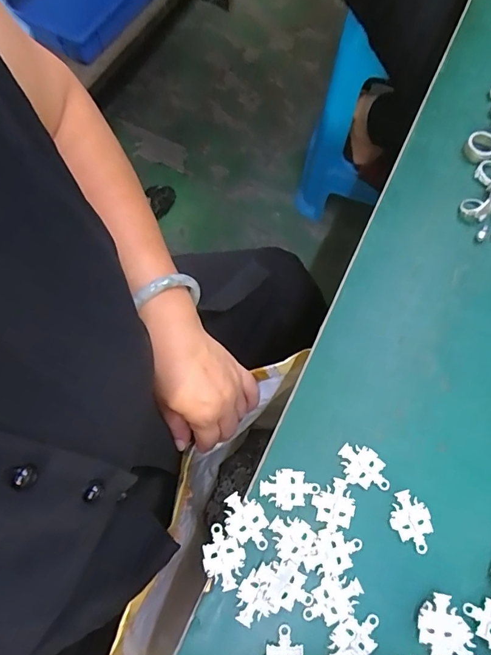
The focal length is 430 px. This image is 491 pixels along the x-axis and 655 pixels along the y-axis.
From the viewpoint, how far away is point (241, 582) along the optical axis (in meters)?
0.249

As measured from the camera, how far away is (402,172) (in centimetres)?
36.9

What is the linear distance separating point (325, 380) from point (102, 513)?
0.167m

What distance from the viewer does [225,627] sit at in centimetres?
24.1

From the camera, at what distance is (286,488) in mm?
271

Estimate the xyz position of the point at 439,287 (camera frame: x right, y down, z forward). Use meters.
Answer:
(0.151, -0.030, 0.328)

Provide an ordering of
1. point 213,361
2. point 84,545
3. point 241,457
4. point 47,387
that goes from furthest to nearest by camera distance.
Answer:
point 241,457, point 213,361, point 84,545, point 47,387

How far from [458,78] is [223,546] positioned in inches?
18.01

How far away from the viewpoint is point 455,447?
0.280 meters

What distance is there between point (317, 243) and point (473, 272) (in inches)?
38.32

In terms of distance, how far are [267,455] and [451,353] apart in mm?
159

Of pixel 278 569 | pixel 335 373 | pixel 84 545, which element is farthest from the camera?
pixel 335 373

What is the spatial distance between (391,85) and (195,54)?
3.337 feet

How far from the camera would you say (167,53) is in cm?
166.9

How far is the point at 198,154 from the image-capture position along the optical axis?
1.368 metres

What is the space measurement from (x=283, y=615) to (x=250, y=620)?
0.020 meters

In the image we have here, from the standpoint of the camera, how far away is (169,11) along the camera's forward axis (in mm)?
1586

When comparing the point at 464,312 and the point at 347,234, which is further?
the point at 347,234

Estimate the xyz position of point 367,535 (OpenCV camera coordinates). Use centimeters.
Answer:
(7.8, 13.2, 25.7)

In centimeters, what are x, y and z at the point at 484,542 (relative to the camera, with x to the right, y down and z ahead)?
(15.3, 13.7, 25.2)

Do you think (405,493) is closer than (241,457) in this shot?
Yes

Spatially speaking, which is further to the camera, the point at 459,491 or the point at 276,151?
the point at 276,151

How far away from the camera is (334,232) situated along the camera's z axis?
1.280 metres
